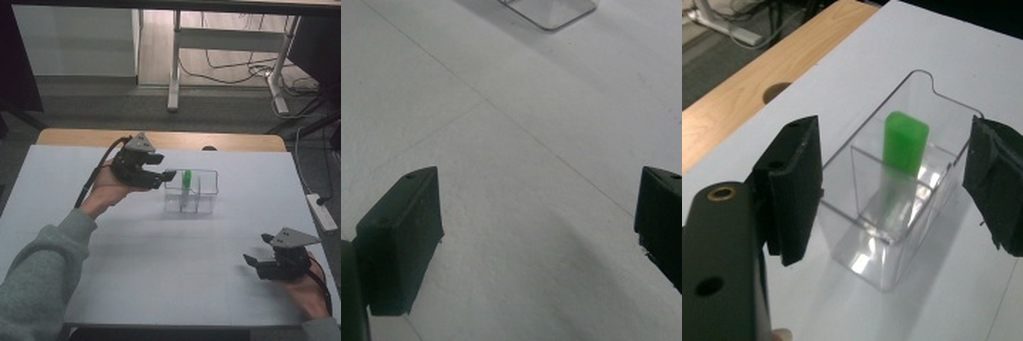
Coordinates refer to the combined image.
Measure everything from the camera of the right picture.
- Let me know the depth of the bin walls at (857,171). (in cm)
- Roughly 21.3cm from the viewpoint.
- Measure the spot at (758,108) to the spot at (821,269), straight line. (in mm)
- Close to 226mm.
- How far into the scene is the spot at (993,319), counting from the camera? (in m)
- Roughly 0.217m.
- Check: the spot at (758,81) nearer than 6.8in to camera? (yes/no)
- No
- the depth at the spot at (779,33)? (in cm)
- About 157.6cm from the camera.
